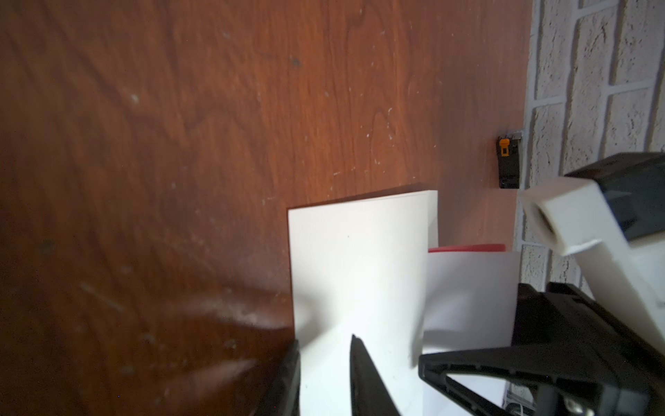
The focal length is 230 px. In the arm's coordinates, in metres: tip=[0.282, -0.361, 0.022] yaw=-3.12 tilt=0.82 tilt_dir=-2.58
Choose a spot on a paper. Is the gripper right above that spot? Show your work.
Paper: pixel (361, 244)
Going straight down, the gripper lands at: (307, 340)
Gap right in the picture ≈ 0.035 m
Gap up in the picture ≈ 0.034 m
Picture right, in the arm's axes = (cos(yaw), sin(yaw)) = (cos(-3.12), sin(-3.12)) = (-1.000, -0.022)
Picture up, in the arm's axes = (-sin(yaw), cos(yaw)) = (0.022, -1.000)
Move = gap right × picture right + gap up × picture up = 0.035 × (-1.000, -0.022) + 0.034 × (0.022, -1.000) = (-0.034, -0.035) m
Target = tip + move = (0.282, -0.361) + (-0.034, -0.035) = (0.248, -0.396) m
Length of the move = √((-0.034)² + (-0.035)²) = 0.049 m
Lined up (within 0.02 m)? 0.049 ≥ 0.02, so no
